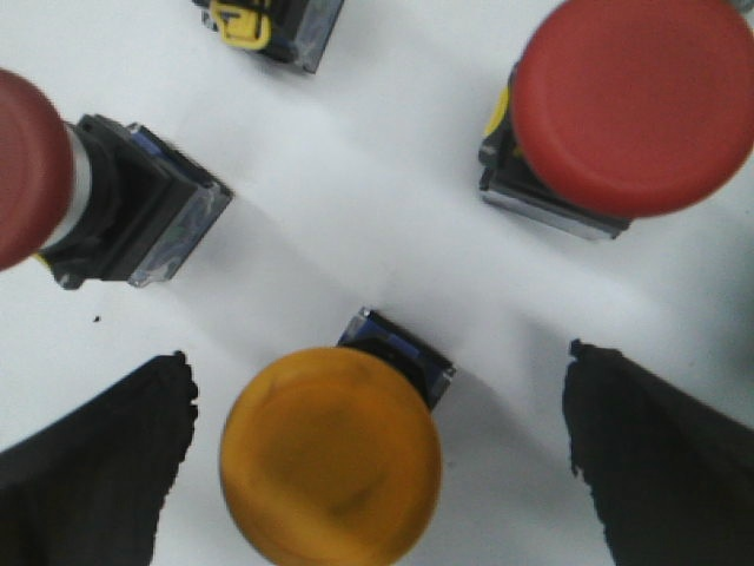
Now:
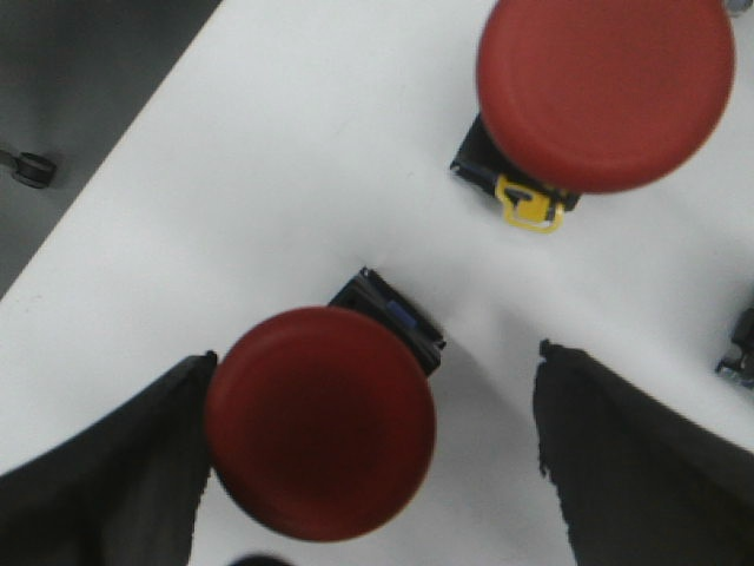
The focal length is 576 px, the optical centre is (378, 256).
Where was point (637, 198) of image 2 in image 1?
[397, 48]
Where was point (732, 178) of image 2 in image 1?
[479, 19]
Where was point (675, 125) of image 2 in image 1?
moved
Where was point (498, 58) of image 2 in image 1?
moved
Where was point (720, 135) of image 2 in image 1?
out of view
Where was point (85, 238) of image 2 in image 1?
out of view
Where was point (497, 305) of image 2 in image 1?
[281, 163]
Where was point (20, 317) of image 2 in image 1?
out of view
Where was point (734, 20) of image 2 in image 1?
out of view
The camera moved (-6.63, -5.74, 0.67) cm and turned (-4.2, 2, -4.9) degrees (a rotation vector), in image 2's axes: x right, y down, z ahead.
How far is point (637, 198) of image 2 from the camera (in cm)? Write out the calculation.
Same point in image 1: (397, 48)
Lens distortion: small
Without the rotation = (397, 48) rotated by (4.2, -2, 4.9) degrees = (397, 1)
Disparity in x = 397 - 637 = -240 px
Pixels from centre = 397 - 378 = 19 px
Depth = (focal length * move right - pixels from centre * move ahead) / disparity = (576 * (-6.63) - 19 * 0.67) / (-240) = (-3818.88 - 12.73) / (-240) = -3831.61 / (-240) = 16.0 cm
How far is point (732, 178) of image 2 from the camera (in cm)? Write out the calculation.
Same point in image 1: (479, 19)
Lens distortion: small
Without the rotation = (479, 19) rotated by (4.2, -2, 4.9) degrees = (484, -21)
Disparity in x = 484 - 732 = -248 px
Pixels from centre = 484 - 378 = 106 px
Depth = (focal length * move right - pixels from centre * move ahead) / disparity = (576 * (-6.63) - 106 * 0.67) / (-248) = (-3818.88 - 71.02) / (-248) = -3889.9 / (-248) = 15.7 cm
